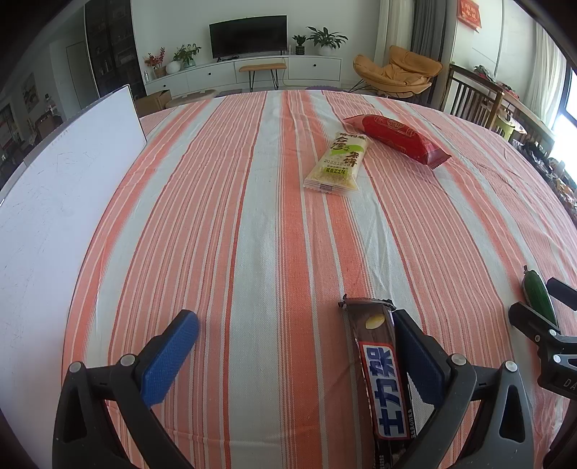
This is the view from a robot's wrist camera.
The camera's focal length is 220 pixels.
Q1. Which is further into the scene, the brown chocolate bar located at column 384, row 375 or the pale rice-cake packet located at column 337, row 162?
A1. pale rice-cake packet

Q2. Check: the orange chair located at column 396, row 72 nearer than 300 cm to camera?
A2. Yep.

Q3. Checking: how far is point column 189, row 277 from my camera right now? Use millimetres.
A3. 125

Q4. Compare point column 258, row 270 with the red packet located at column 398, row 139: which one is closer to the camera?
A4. point column 258, row 270

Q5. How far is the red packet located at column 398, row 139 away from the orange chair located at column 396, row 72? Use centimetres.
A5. 197.3

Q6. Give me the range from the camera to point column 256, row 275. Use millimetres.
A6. 126

